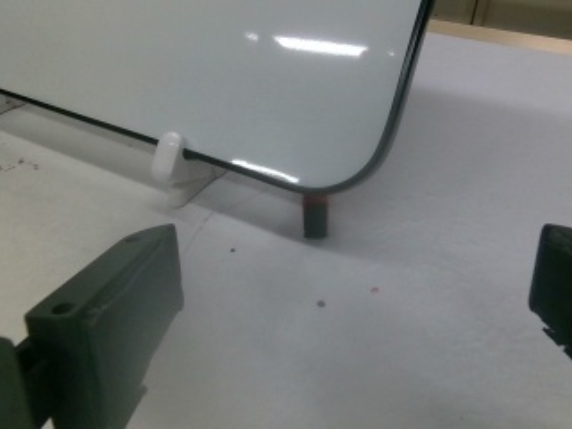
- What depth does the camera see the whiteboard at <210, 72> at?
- Maybe 16.8 cm.
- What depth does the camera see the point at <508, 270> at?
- Maybe 15.6 cm.
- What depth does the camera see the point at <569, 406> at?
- Maybe 11.8 cm.
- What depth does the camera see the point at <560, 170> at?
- Maybe 19.7 cm.
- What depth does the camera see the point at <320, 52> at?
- Maybe 14.7 cm.
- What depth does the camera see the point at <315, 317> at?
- Maybe 14.7 cm.
